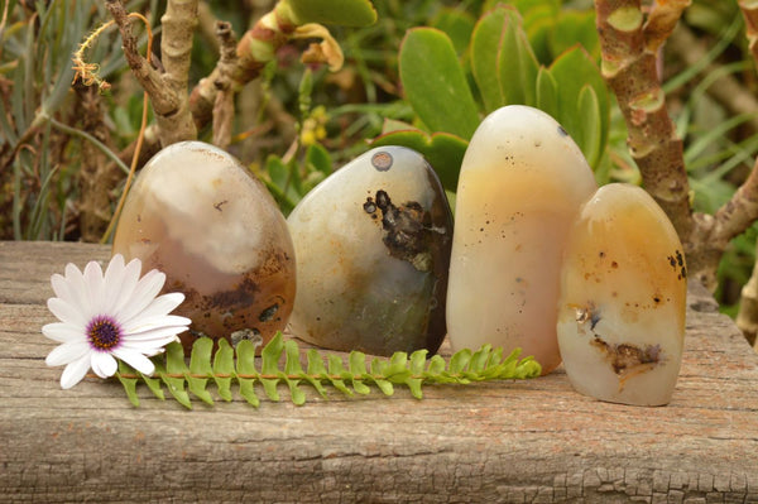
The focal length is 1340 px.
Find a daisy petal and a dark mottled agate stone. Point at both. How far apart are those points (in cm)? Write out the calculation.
Daisy petal: pixel (156, 324), depth ≈ 52.5 cm
Dark mottled agate stone: pixel (374, 255), depth ≈ 57.1 cm
Offset across the image ≈ 8.9 cm
Depth offset = 57.1 − 52.5 = 4.6 cm
Total distance = √(offset across the image² + depth offset²) = √(8.9² + 4.6²) = 10.0 cm
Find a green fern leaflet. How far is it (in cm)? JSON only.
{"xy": [313, 370], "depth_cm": 53.0}
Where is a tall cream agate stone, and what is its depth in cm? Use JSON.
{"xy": [513, 231], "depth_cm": 54.6}
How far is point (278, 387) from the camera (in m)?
0.530
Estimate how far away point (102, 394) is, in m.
0.510
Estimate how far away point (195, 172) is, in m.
0.546
